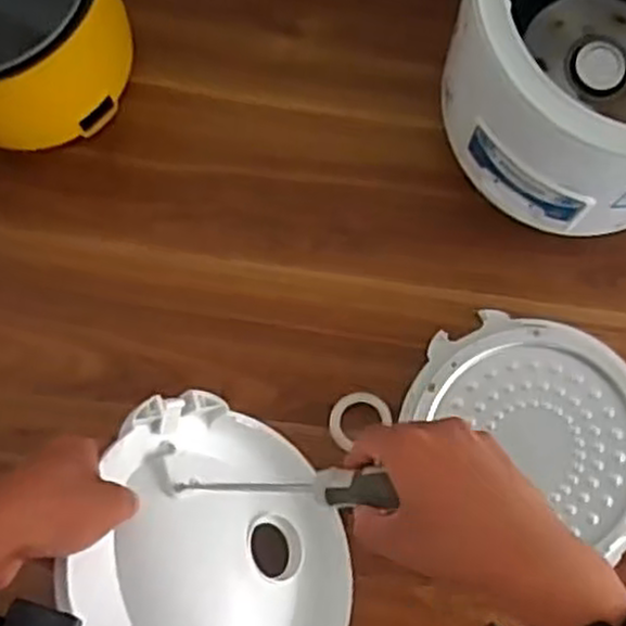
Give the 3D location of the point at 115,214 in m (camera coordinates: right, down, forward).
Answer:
(-0.147, -0.072, 0.653)

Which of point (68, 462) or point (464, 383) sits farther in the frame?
point (464, 383)

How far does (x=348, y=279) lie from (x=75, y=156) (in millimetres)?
223

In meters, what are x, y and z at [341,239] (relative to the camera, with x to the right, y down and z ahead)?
(0.024, -0.055, 0.641)

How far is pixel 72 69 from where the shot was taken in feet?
2.001

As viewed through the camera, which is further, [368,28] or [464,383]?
[368,28]

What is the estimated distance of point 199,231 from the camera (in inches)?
25.54

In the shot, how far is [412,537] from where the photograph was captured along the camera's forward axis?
37.7cm

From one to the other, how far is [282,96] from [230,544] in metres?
0.344

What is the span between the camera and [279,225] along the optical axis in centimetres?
64.5

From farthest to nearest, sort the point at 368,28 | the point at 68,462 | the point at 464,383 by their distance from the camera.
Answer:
the point at 368,28, the point at 464,383, the point at 68,462

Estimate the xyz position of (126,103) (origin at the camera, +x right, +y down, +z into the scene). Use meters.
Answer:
(-0.139, -0.156, 0.666)

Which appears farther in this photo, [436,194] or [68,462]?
[436,194]

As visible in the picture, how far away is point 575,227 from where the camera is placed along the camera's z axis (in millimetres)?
576

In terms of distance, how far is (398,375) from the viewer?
618mm

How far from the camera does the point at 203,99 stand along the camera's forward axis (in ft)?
2.176

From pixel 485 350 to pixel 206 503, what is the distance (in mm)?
229

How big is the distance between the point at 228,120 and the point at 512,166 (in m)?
0.231

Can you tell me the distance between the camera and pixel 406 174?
635 mm

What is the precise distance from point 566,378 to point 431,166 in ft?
0.628

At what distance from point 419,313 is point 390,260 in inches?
1.81

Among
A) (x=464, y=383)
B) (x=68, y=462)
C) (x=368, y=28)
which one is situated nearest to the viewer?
(x=68, y=462)

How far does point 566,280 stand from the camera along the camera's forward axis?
0.618 m
